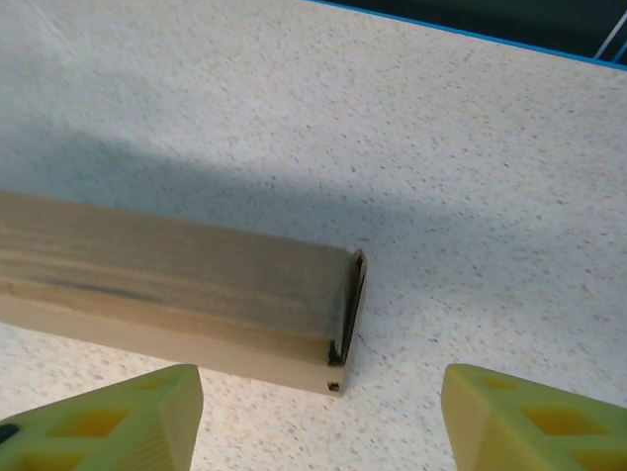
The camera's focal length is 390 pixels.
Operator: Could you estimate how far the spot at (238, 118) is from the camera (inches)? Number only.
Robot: 16.3
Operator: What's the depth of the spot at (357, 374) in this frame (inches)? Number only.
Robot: 11.8
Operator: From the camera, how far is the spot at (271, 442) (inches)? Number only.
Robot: 11.2
